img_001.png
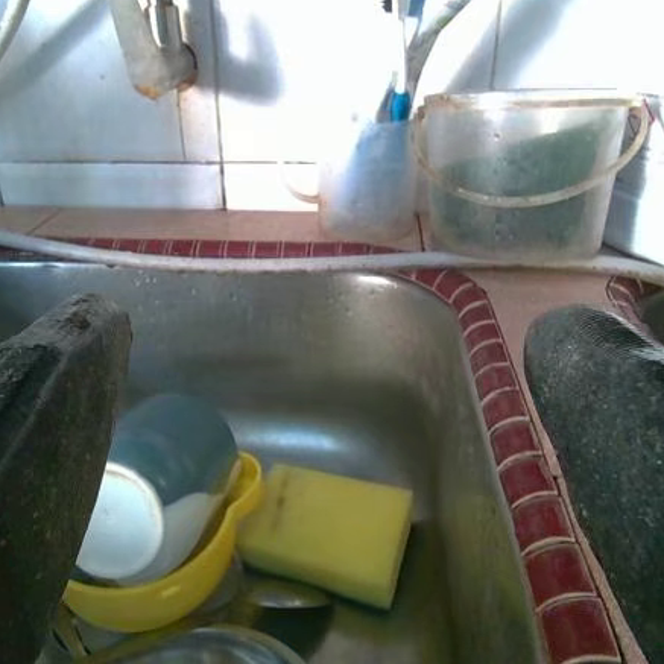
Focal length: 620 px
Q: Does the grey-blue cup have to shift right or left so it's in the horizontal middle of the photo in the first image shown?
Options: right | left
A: right
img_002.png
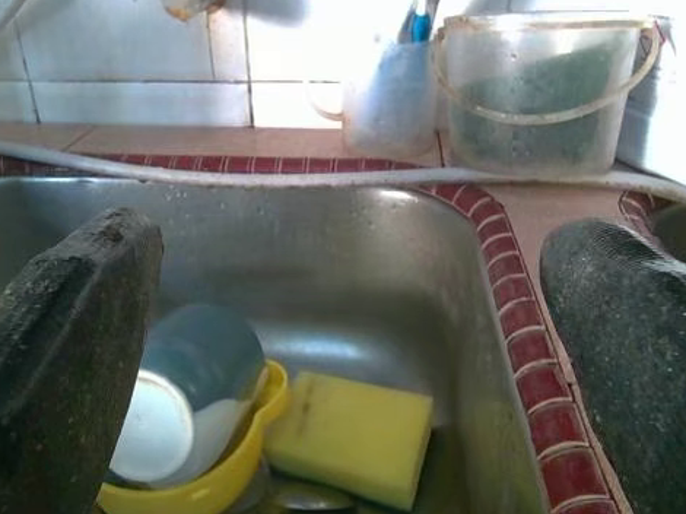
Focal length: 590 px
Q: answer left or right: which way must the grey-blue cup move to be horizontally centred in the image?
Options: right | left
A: right
